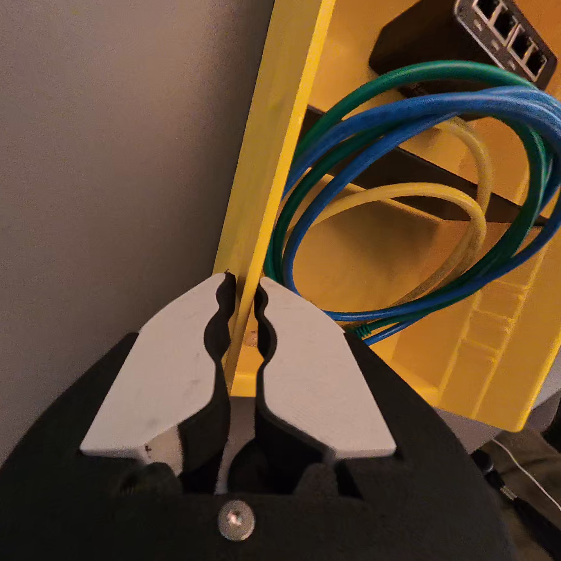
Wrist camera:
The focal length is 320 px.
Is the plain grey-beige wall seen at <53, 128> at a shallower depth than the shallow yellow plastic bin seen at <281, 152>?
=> no
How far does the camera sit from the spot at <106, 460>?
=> Its depth is about 5.6 centimeters.
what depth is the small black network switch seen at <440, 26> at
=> Around 18.0 centimeters.
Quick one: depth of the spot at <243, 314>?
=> It's about 12.5 centimeters away.
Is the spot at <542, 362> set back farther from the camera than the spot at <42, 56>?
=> yes
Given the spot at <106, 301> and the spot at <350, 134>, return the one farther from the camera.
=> Farther: the spot at <106, 301>
